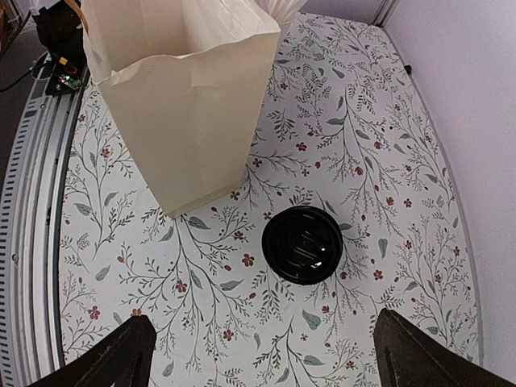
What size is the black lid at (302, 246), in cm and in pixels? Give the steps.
Real size ≈ 8.8 cm
Edges: (302, 206), (302, 284)
Size in the image = 284 - 206 = 78 px
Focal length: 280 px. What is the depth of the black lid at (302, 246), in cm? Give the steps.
Depth = focal length * real size / size in the image = 280 * 8.8 / 78 = 31.6 cm
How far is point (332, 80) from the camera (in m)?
0.50
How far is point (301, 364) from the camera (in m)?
0.32
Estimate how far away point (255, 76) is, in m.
0.18
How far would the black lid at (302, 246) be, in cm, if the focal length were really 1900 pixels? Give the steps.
Depth = focal length * real size / size in the image = 1900 * 8.8 / 78 = 214.4 cm
